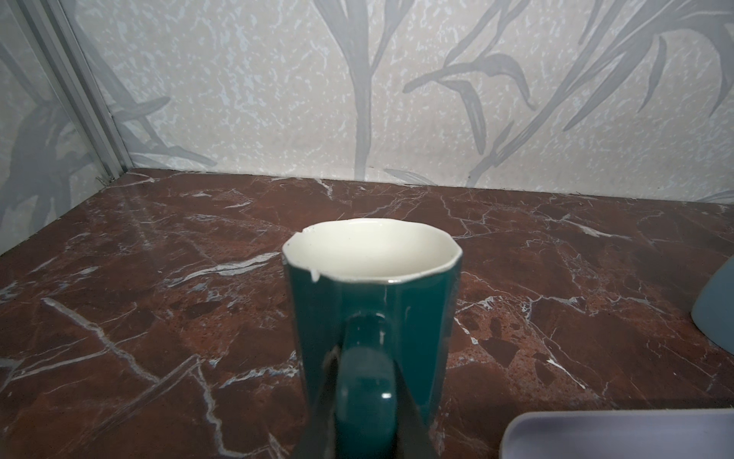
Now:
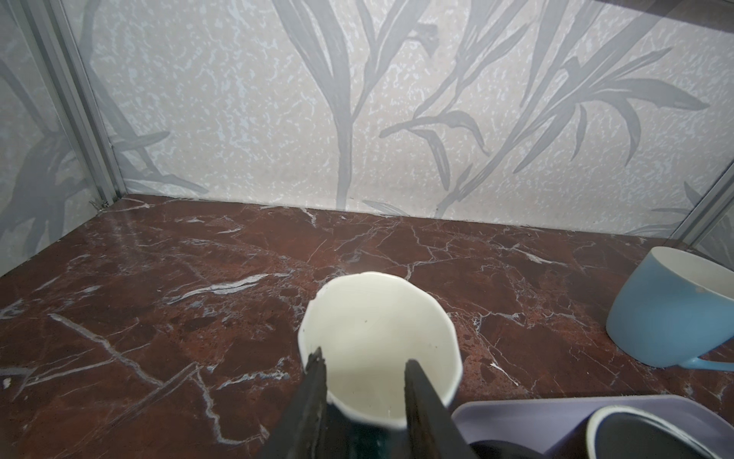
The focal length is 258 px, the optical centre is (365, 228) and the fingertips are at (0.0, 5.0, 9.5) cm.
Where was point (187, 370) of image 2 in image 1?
[186, 363]
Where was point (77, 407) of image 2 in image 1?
[63, 407]
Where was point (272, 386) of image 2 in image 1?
[283, 385]
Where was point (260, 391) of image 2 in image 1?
[270, 390]
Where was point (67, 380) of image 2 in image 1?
[55, 375]
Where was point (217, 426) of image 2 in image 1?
[218, 434]
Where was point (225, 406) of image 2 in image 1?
[228, 409]
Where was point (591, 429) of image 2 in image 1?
out of view
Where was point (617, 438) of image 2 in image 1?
out of view
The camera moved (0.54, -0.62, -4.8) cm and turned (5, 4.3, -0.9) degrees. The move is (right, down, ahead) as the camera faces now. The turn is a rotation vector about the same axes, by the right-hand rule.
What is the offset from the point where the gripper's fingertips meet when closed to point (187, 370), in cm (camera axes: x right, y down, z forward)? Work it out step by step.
Same point in image 1: (186, 363)
Lens distortion: small
With the camera's turn undone = (186, 363) rotated by (-5, -4.3, 0.9) degrees = (142, 399)
Disparity in x = 142 − 187 = -45 px
Pixels from centre = 142 − 365 = -223 px
Depth = (focal length × move right − pixels from centre × move ahead) / disparity = (258 × 0.54 − (-223) × (-4.8)) / (-45) = (139.32 − 1070.4) / (-45) = -931.08 / (-45) = 20.7 cm
Right of the camera ≈ -14.4 cm
Down from the camera ≈ 10.7 cm
Offset = (right, down, depth) − fingertips = (-14.4, 10.7, 20.7) − (0.0, 5.0, 9.5) = (-14.4, 5.7, 11.2) cm
Between the fingers? no
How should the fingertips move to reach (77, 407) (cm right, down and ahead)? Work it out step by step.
Same point in image 1: (63, 407)
Lens distortion: small
With the camera's turn undone = (63, 407) rotated by (-5, -4.3, 0.9) degrees = (-17, 458)
Disparity in x = -17 − 77 = -94 px
Pixels from centre = -17 − 365 = -382 px
Depth = (focal length × move right − pixels from centre × move ahead) / disparity = (258 × 0.54 − (-382) × (-4.8)) / (-94) = (139.32 − 1833.6) / (-94) = -1694.28 / (-94) = 18.0 cm
Right of the camera ≈ -20.2 cm
Down from the camera ≈ 11.8 cm
Offset = (right, down, depth) − fingertips = (-20.2, 11.8, 18.0) − (0.0, 5.0, 9.5) = (-20.2, 6.8, 8.5) cm
Between the fingers? no
